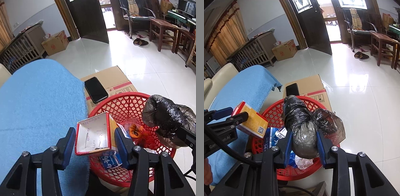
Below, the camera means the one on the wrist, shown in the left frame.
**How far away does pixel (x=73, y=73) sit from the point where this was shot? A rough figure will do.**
roughly 1.28 metres

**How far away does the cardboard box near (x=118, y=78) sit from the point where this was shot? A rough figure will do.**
roughly 0.47 metres

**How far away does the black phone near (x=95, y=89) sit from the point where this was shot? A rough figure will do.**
roughly 0.45 metres

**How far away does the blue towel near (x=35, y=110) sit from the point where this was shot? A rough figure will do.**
roughly 0.24 metres

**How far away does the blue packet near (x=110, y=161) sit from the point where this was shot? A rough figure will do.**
roughly 0.19 metres

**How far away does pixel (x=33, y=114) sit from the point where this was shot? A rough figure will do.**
roughly 0.23 metres

